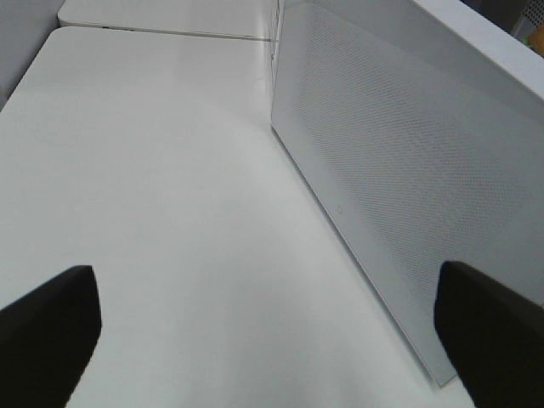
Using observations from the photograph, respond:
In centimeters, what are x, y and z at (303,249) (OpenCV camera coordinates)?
(3.5, 6.7, 43.6)

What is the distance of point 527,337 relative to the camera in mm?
84

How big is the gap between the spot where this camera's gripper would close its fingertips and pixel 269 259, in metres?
0.308

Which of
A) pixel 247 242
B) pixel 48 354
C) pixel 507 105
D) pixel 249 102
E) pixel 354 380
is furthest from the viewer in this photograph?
pixel 249 102

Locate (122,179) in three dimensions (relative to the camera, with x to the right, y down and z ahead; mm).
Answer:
(-171, -7, 489)

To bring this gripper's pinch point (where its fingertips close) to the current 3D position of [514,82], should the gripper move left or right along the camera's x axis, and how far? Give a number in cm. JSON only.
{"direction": "right", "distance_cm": 13.0}

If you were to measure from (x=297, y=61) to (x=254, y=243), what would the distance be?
0.203 meters

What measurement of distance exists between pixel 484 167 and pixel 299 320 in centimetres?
21.2

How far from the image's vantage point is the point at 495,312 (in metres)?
0.094

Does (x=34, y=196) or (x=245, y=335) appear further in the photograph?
(x=34, y=196)

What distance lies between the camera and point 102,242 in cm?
42.9

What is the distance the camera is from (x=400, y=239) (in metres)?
0.356

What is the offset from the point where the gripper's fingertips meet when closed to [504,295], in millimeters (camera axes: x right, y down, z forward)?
(54, -6, -23)

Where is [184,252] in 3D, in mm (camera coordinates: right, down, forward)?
(-88, 68, 426)

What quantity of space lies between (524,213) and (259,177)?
12.13 inches

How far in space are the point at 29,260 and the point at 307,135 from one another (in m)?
0.312

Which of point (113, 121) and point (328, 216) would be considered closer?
point (328, 216)

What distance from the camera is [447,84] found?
269 mm

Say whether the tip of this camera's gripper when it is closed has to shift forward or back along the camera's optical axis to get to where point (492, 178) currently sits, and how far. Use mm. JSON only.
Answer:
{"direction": "forward", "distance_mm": 134}

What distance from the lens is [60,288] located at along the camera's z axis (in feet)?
0.330

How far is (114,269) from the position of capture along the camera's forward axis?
40.8cm

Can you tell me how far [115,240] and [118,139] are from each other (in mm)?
160

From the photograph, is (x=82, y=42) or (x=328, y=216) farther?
(x=82, y=42)

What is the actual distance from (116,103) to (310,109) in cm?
29.0

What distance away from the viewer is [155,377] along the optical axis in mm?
344

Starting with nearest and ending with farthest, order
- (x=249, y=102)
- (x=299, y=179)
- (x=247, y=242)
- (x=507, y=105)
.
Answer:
(x=507, y=105), (x=247, y=242), (x=299, y=179), (x=249, y=102)

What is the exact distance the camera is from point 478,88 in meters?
0.247
